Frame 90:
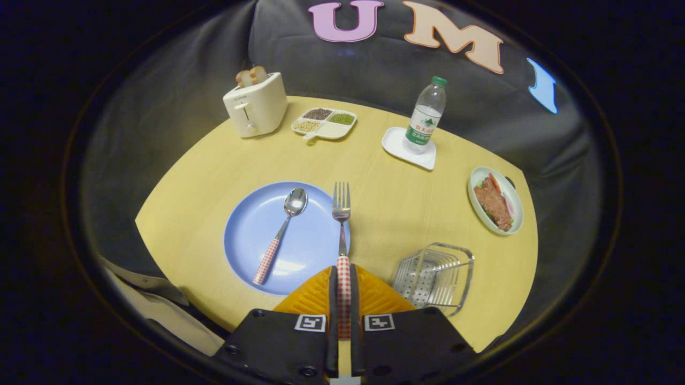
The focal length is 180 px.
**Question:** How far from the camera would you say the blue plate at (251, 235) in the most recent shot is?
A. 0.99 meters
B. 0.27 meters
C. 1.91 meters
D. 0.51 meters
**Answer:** B. 0.27 meters

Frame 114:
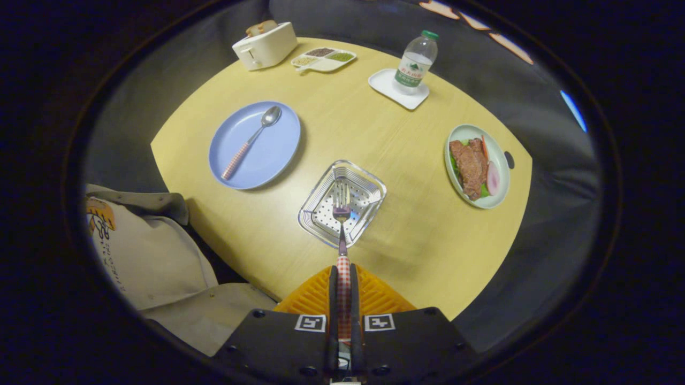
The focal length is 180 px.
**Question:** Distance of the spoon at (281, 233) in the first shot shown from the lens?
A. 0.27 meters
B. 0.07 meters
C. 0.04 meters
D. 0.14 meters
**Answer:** A. 0.27 meters

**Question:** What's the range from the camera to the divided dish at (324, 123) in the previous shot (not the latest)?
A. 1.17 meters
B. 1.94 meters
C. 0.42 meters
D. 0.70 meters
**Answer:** C. 0.42 meters

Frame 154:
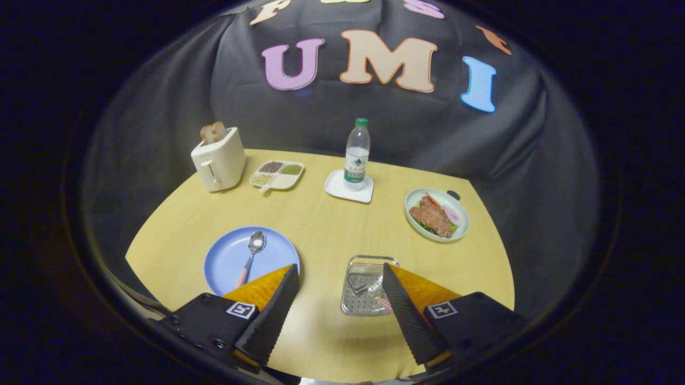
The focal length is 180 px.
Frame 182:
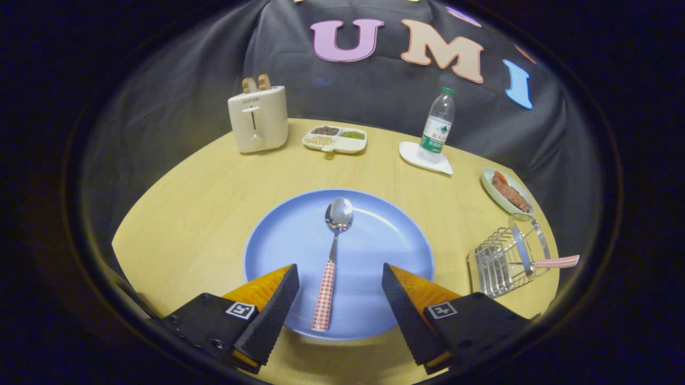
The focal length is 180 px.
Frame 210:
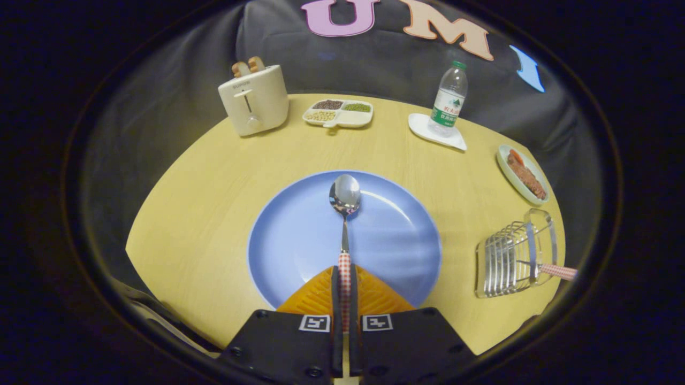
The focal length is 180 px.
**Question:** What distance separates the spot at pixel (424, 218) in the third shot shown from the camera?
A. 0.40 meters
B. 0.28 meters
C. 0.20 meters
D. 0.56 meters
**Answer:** A. 0.40 meters

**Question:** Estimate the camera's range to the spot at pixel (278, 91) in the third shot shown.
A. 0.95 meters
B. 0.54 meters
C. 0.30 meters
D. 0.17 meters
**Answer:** B. 0.54 meters

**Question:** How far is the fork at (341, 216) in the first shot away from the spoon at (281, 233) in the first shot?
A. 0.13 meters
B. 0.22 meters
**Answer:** A. 0.13 meters

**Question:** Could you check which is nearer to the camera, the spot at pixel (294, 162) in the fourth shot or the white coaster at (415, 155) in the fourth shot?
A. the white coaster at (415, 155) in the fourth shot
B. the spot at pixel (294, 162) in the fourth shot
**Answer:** B. the spot at pixel (294, 162) in the fourth shot

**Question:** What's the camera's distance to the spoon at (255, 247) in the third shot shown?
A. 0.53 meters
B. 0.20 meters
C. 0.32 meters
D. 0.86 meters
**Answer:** C. 0.32 meters

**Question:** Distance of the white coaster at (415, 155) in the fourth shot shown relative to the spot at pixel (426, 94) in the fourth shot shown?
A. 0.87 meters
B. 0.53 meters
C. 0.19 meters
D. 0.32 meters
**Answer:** D. 0.32 meters

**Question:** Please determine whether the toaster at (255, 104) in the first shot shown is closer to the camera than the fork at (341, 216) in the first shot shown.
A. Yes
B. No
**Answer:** B. No

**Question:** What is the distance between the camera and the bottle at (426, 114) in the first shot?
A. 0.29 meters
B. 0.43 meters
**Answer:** A. 0.29 meters

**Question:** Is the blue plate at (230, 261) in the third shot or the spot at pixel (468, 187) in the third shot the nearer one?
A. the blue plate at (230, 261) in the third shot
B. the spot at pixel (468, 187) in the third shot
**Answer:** A. the blue plate at (230, 261) in the third shot

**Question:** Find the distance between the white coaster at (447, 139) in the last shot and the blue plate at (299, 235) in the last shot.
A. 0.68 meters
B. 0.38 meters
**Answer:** B. 0.38 meters

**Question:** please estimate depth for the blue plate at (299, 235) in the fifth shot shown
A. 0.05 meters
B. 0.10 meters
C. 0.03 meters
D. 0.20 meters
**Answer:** D. 0.20 meters

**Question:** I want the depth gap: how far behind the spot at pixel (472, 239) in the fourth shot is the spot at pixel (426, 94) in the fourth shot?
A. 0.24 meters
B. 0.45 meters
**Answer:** A. 0.24 meters

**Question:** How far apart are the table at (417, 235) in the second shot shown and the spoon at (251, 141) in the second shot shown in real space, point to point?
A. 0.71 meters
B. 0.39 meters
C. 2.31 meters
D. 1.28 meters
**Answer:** B. 0.39 meters

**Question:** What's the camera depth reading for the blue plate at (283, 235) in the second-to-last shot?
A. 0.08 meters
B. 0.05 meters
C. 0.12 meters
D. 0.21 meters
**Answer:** D. 0.21 meters

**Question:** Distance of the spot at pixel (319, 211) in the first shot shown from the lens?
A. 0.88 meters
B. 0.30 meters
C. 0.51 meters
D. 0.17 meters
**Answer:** B. 0.30 meters

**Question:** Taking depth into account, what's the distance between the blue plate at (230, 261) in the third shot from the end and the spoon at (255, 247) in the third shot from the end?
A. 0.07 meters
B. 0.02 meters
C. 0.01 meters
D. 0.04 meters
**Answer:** A. 0.07 meters

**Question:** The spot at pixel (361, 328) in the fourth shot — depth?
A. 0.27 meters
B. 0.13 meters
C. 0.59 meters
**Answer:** B. 0.13 meters

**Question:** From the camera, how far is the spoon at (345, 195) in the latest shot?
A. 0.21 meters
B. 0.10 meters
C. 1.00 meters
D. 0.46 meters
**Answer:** A. 0.21 meters

